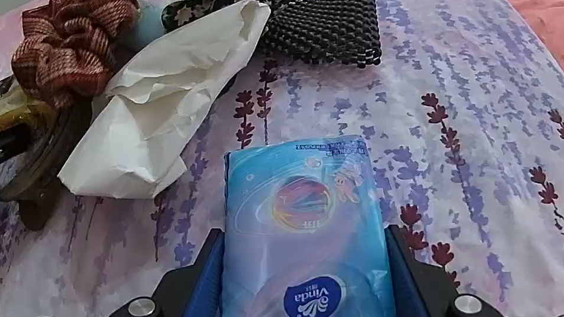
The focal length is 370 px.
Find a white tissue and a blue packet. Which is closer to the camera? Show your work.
White tissue: pixel (161, 96), depth ≈ 13.2 cm
Blue packet: pixel (305, 271), depth ≈ 9.7 cm
Depths: 9.7 < 13.2
Closer: blue packet
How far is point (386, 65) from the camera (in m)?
0.18
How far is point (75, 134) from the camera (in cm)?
14.7
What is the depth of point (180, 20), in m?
0.16
